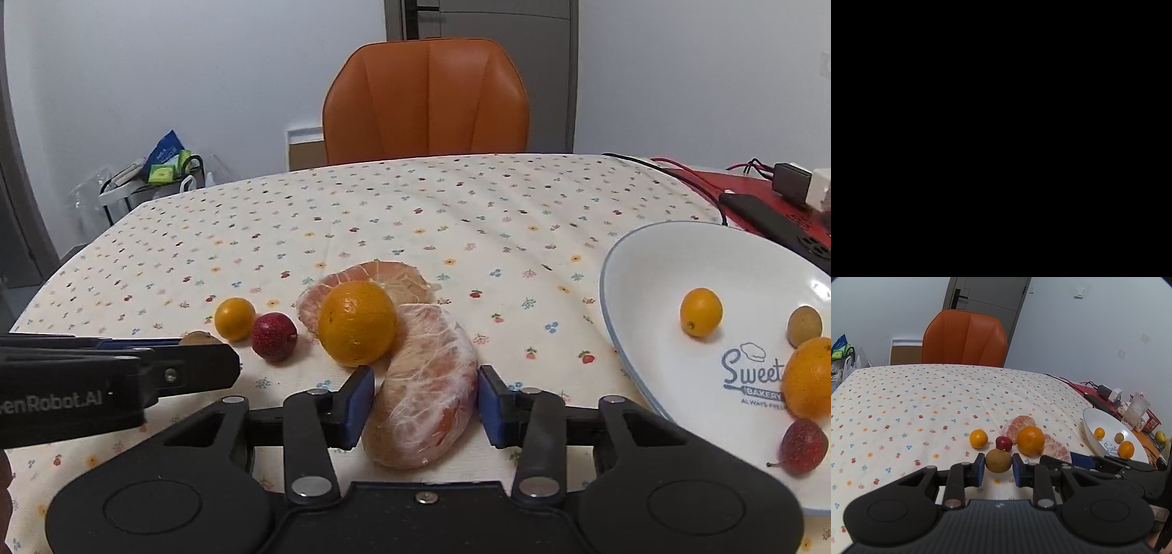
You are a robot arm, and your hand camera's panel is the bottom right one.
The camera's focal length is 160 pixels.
Prompt: How long would a straight line from the red hawthorn fruit located at (1004, 443) to the flowered cloth located at (916, 405) be? Tell me briefly.
Response: ~15.9 cm

Prompt: Guess how far the surface at (1030, 334) is from the lens. Tell me briefly.
Response: About 144.9 cm from the camera.

Prompt: Now determine: the red hawthorn fruit located at (1004, 443) or the surface at (944, 401), which is farther from the camera? Tell me briefly.
Response: That's the surface at (944, 401).

Prompt: For the surface at (965, 347) and the small brown longan located at (998, 461), how much farther from the camera is the first? Tell me briefly.
Response: Depth difference is 69.7 cm.

Prompt: Which has more distance from the camera: the orange chair located at (964, 339) or the small orange kumquat located at (978, 438)? Tell me briefly.
Response: That would be the orange chair.

Prompt: From the camera, how far is the flowered cloth located at (916, 405)? Tell me briefly.
Response: That's 23.8 cm.

Prompt: Does the camera see the surface at (934, 292) at a greater distance than the surface at (924, 439)? True or false?
Response: True.

